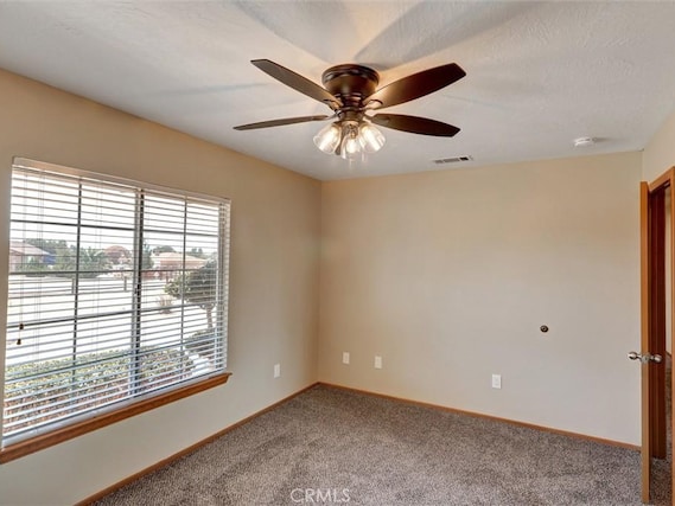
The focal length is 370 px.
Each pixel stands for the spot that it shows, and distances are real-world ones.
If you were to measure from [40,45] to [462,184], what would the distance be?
312 cm

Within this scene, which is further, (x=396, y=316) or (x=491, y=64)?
(x=396, y=316)

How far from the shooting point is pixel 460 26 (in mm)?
1369

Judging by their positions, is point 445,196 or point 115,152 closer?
point 115,152

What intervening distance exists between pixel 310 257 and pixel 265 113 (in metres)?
2.07

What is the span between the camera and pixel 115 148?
2.33 metres

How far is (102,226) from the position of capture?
228 cm

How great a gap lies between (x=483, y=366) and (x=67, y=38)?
12.0 feet

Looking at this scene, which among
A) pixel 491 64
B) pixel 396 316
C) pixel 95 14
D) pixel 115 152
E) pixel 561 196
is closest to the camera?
pixel 95 14

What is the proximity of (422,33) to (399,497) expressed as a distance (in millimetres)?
2519

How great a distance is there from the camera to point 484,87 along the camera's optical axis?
6.06 ft

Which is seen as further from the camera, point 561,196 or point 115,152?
point 561,196

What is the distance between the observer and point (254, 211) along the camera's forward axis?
336 cm

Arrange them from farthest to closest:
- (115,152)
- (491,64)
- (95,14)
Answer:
1. (115,152)
2. (491,64)
3. (95,14)

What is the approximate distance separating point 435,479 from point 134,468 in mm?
1976

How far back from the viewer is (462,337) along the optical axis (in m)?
3.49

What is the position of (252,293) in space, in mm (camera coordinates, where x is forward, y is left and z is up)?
(3347, 768, -365)

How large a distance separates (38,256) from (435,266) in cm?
304

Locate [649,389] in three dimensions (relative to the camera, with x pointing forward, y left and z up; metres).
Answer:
(2.27, -1.98, -0.87)

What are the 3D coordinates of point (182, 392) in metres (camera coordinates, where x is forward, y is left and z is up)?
(2.71, 1.13, -1.02)

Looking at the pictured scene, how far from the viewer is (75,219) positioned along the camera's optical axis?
2.15 m

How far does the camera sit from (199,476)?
2.48 m

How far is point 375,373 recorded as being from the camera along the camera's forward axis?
155 inches
